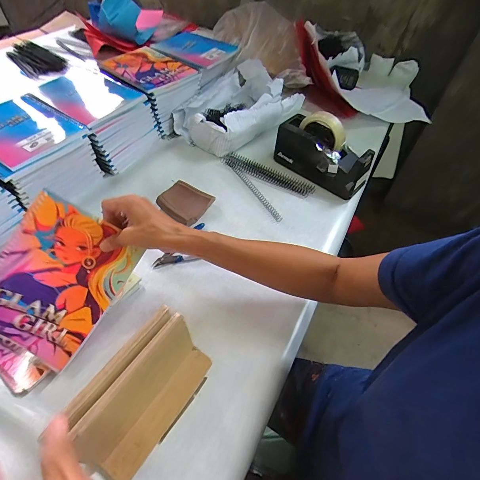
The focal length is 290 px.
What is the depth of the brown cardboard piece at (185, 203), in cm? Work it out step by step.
Opposite edges: (166, 189), (202, 216)
Actual size ≈ 8.8 cm
Size in the image = sqrt((202 - 166)^2 + (216 - 189)^2) = 45 px
Depth = focal length * actual size / size in the image = 290 * 8.8 / 45 = 56.7 cm
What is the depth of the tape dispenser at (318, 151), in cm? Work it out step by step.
Opposite edges: (277, 131), (368, 178)
Actual size ≈ 21.7 cm
Size in the image = sqrt((368 - 277)^2 + (178 - 131)^2) = 102 px
Depth = focal length * actual size / size in the image = 290 * 21.7 / 102 = 61.7 cm
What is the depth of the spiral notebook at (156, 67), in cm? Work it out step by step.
Opposite edges: (100, 61), (199, 77)
Actual size ≈ 24.1 cm
Size in the image = sqrt((199 - 100)^2 + (77 - 61)^2) = 100 px
Depth = focal length * actual size / size in the image = 290 * 24.1 / 100 = 69.9 cm
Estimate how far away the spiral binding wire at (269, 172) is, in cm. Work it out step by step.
Opposite edges: (224, 156), (312, 192)
Actual size ≈ 21.4 cm
Size in the image = sqrt((312 - 224)^2 + (192 - 156)^2) = 95 px
Depth = focal length * actual size / size in the image = 290 * 21.4 / 95 = 65.3 cm
